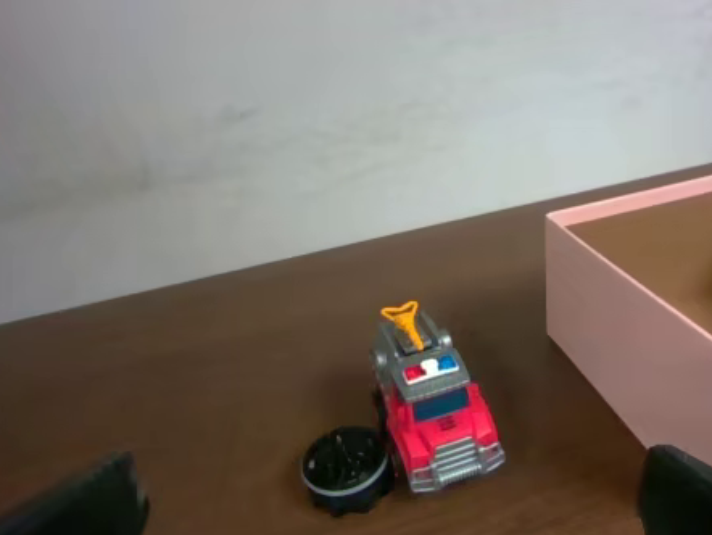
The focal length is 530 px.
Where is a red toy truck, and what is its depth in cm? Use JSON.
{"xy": [432, 408], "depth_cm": 28.6}
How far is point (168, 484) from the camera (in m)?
0.340
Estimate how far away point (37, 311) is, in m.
0.600
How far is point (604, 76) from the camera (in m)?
0.603
